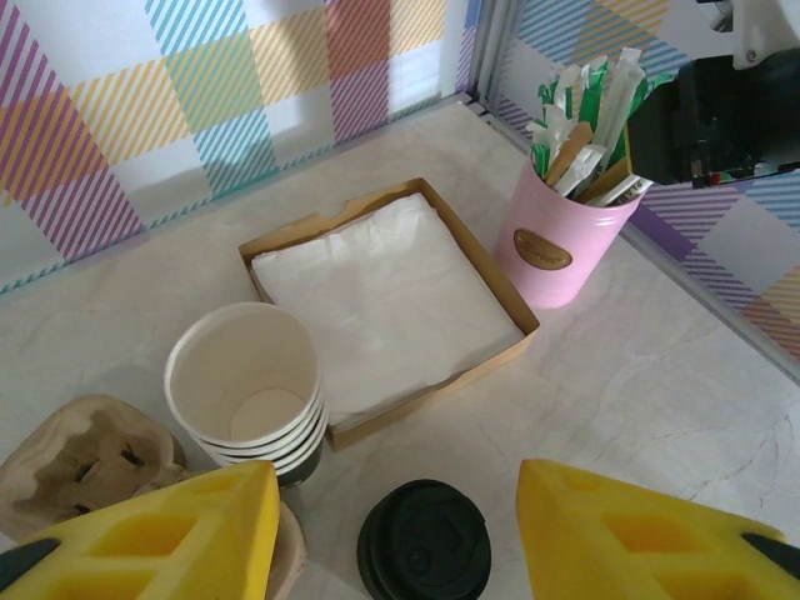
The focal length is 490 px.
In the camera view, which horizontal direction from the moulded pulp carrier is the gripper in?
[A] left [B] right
B
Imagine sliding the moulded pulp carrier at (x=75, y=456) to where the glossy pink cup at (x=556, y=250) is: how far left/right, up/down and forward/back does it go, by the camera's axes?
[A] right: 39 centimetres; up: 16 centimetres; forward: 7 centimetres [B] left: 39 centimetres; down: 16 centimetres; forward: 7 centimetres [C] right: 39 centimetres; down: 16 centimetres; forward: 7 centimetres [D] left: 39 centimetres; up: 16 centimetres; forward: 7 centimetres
A
